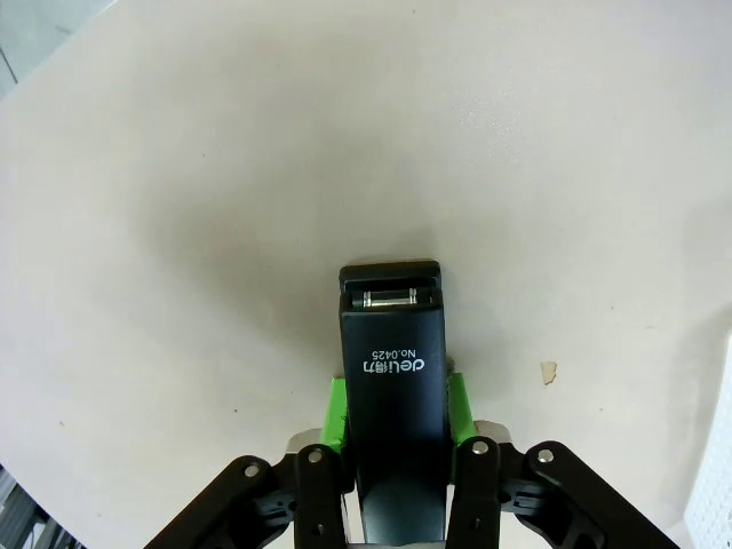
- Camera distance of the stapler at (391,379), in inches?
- approximately 4.3 inches
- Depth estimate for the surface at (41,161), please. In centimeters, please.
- approximately 12.0 centimeters
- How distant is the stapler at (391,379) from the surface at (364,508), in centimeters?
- approximately 4.7 centimeters
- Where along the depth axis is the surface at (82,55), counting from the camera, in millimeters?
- approximately 104 millimeters
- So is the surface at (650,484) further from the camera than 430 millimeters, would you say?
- no
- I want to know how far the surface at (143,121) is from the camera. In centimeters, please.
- approximately 11.7 centimeters
